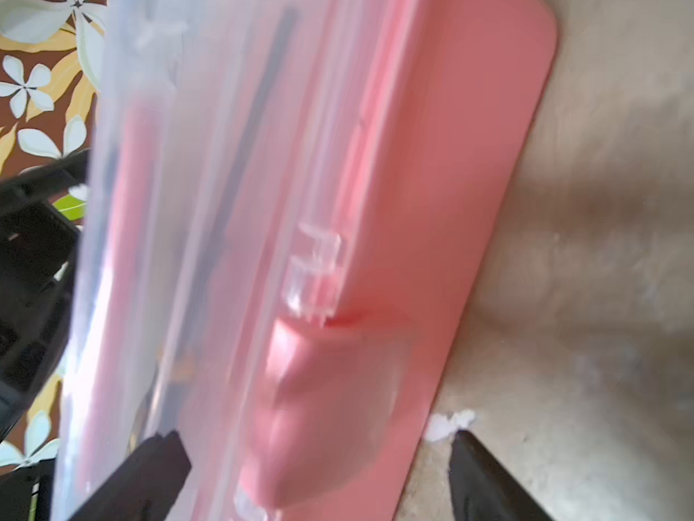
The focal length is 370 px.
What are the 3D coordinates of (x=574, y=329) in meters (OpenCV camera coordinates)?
(0.067, 0.019, 0.122)

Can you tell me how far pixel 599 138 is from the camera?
12.0cm

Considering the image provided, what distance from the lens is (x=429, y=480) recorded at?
0.159 m

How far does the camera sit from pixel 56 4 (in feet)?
1.981

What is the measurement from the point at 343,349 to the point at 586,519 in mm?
83

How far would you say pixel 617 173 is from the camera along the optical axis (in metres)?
0.116

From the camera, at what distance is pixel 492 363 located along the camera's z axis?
0.464ft

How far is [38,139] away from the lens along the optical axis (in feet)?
1.966

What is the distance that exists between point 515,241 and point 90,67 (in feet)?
2.688

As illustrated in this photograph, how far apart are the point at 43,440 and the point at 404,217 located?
0.827m

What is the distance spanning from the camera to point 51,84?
1.989ft

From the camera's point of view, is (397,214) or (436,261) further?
(436,261)

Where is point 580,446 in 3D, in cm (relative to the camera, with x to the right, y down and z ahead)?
(6.6, 5.0, 11.9)

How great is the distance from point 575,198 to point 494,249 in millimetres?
30

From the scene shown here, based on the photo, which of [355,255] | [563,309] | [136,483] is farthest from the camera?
[563,309]

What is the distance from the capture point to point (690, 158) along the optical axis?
0.104 metres

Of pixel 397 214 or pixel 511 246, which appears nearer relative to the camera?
pixel 397 214

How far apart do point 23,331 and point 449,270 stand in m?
0.143

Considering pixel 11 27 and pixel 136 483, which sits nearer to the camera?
pixel 136 483

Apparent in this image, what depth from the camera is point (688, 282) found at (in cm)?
10.4

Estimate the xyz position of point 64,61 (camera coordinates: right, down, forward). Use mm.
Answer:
(-524, -343, 617)

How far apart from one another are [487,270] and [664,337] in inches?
2.00

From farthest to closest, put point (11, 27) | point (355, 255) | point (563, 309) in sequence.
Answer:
point (11, 27)
point (563, 309)
point (355, 255)
